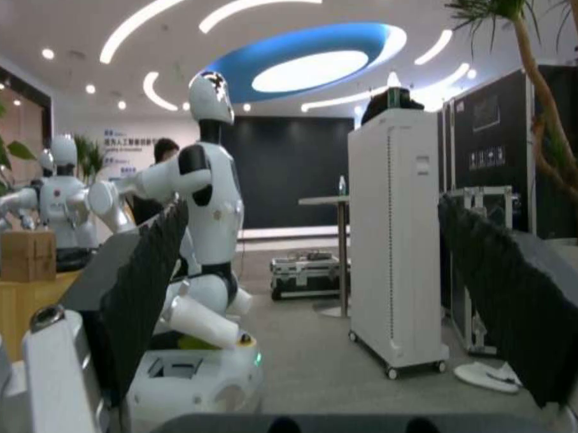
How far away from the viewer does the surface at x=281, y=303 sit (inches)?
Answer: Roughly 125.4 inches.
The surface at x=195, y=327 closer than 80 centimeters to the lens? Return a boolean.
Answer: false
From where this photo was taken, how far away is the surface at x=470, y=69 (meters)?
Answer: Close to 5.677 meters.
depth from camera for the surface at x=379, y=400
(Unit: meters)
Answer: 1.478 meters, roughly.
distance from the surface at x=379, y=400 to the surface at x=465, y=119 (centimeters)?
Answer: My estimate is 208.4 centimeters.
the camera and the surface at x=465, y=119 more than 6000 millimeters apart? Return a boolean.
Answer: false
